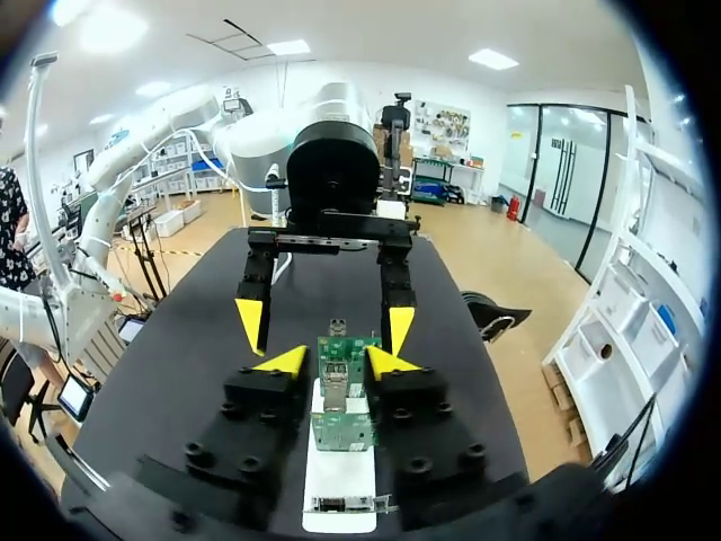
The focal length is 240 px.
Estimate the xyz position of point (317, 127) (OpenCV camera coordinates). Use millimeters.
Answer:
(-20, -93, 144)

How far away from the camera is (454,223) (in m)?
3.041

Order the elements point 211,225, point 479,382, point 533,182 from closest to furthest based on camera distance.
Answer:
point 479,382, point 211,225, point 533,182

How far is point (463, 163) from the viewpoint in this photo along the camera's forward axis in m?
3.796

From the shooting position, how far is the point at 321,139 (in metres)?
0.136

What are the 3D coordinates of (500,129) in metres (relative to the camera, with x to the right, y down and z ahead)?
(3.036, -2.646, 3.395)

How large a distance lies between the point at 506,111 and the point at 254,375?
213.50 inches

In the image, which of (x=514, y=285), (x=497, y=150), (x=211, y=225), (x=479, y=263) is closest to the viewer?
(x=514, y=285)

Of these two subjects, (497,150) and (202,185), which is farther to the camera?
(202,185)

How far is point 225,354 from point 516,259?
9.543 ft

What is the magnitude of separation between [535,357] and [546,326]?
1.404 ft

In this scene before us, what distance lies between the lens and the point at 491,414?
0.816 ft

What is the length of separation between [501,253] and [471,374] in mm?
2653

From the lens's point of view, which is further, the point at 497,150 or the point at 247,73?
the point at 497,150

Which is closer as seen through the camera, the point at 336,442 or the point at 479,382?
the point at 336,442

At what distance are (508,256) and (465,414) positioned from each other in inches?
106.53

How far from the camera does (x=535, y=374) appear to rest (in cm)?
101.4

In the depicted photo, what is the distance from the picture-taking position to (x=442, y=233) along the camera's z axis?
107.65 inches

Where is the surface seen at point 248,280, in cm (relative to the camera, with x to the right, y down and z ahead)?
(-7.2, 1.2, 16.4)

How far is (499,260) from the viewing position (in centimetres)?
221.2

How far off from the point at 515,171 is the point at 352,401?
16.344 ft

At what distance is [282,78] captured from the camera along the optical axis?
10.510 feet

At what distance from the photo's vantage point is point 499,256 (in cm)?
231.2
